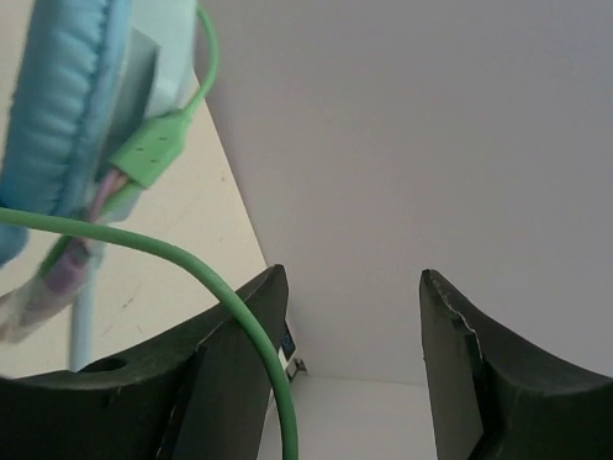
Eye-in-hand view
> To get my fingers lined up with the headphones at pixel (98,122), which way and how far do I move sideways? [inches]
For the headphones at pixel (98,122): 3.3 in left.
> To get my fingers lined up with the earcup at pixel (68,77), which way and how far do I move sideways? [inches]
For the earcup at pixel (68,77): 3.5 in left.
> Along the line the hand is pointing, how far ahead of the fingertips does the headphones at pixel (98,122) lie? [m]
0.044 m along the approach axis.
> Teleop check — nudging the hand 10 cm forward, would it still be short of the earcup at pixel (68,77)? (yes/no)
no
